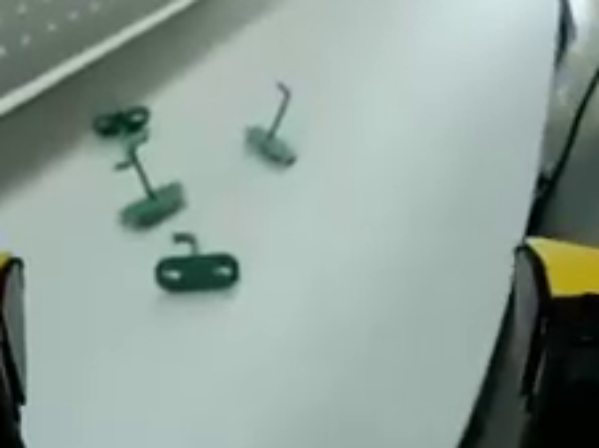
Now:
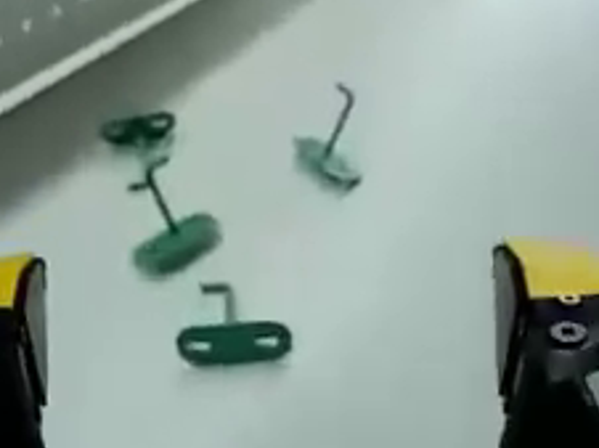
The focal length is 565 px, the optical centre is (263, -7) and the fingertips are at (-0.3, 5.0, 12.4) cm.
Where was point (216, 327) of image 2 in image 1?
[184, 258]
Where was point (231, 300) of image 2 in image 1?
[195, 247]
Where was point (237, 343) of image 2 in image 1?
[200, 272]
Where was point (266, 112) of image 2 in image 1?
[222, 108]
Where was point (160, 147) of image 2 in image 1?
[139, 134]
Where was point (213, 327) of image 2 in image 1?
[182, 258]
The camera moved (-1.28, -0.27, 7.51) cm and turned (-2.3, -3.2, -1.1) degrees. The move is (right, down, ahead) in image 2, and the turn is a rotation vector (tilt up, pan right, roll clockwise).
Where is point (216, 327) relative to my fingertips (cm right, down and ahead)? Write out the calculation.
In image 1: (184, 258)
Lens distortion: too large to triangulate
Estimated depth ≈ 18.9 cm
Right of the camera ≈ -1.8 cm
Down from the camera ≈ 12.8 cm
From the fingertips = (right, down, depth) - fingertips = (-1.8, 12.8, 18.9) - (-0.3, 5.0, 12.4) = (-1.5, 7.8, 6.5) cm
Would the fingertips close on that exact spot? no
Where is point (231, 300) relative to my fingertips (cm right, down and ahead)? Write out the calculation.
In image 1: (195, 247)
Lens distortion: too large to triangulate
Estimated depth ≈ 22.1 cm
Right of the camera ≈ -1.4 cm
Down from the camera ≈ 13.4 cm
From the fingertips = (right, down, depth) - fingertips = (-1.4, 13.4, 22.1) - (-0.3, 5.0, 12.4) = (-1.1, 8.4, 9.7) cm
Would the fingertips close on that exact spot? no
